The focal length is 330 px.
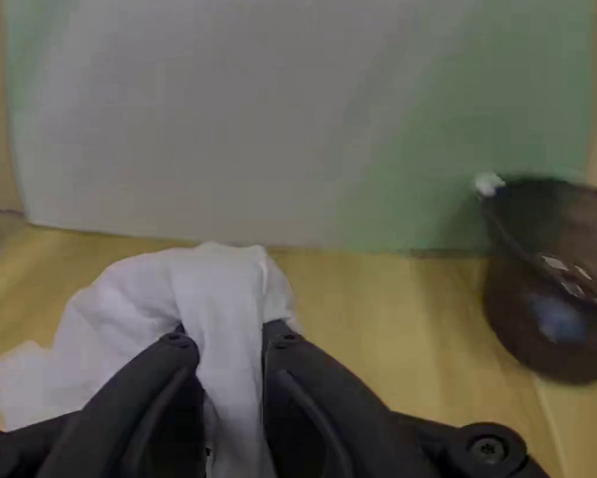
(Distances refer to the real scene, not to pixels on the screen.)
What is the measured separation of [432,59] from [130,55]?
465 millimetres

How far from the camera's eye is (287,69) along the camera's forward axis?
432mm

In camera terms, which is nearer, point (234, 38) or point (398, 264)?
point (234, 38)

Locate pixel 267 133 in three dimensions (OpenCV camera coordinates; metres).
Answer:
(-0.044, -0.156, 0.478)

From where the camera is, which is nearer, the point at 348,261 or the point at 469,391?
the point at 469,391

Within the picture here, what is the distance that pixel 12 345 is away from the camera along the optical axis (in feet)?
1.037

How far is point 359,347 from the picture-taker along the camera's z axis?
1.302 feet

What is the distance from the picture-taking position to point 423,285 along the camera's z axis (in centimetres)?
49.7

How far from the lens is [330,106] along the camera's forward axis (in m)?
0.457

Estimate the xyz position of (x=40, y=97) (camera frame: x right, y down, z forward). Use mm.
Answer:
(-466, -248, 439)

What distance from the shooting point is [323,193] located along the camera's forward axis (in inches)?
20.59

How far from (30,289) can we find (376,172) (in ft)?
1.909

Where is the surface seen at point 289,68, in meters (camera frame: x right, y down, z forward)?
(-0.006, -0.240, 0.431)

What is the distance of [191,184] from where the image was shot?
1.704ft

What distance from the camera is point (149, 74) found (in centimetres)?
43.1

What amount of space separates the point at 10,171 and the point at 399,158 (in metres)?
0.792

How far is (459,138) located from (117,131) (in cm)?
55.7

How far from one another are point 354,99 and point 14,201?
760mm

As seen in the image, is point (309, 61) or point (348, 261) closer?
point (309, 61)

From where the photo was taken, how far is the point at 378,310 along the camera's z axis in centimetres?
45.3

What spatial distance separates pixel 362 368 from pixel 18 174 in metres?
0.721
